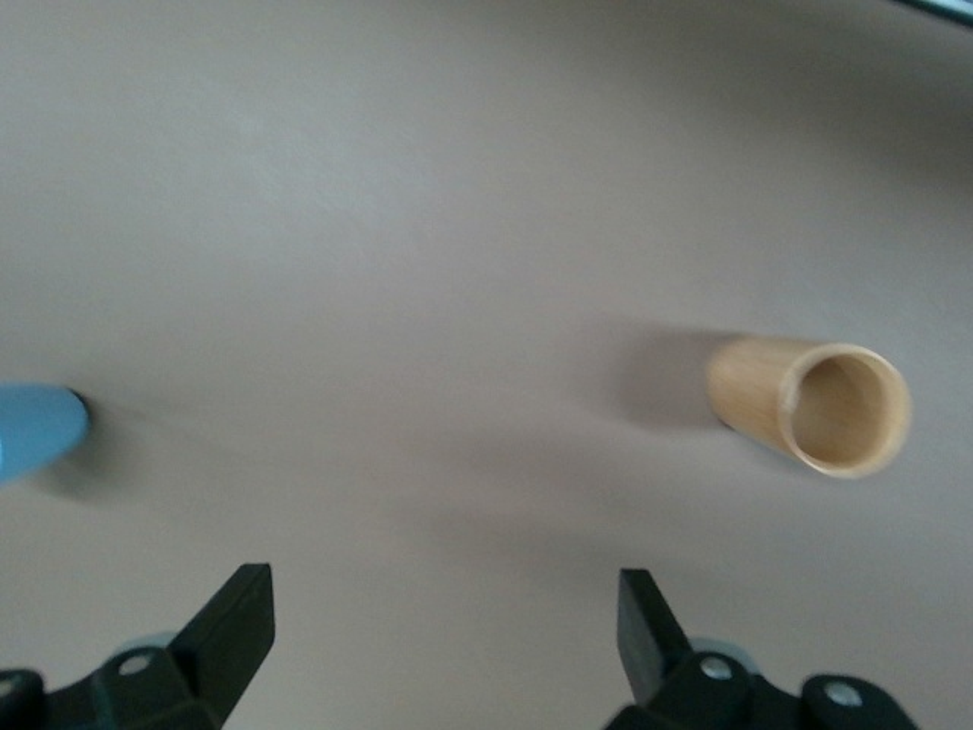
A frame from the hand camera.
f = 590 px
- How far above or below the gripper's pointing line is the tan cup at <829, 403> in the wrist camera image?
- up: 0.2 cm
- how far is the blue cup at <41, 417> away from the gripper tips
- approx. 42.5 cm
- If we only count the gripper's forward direction, how far is the tan cup at <829, 403> from the fingertips?
- approx. 26.5 cm
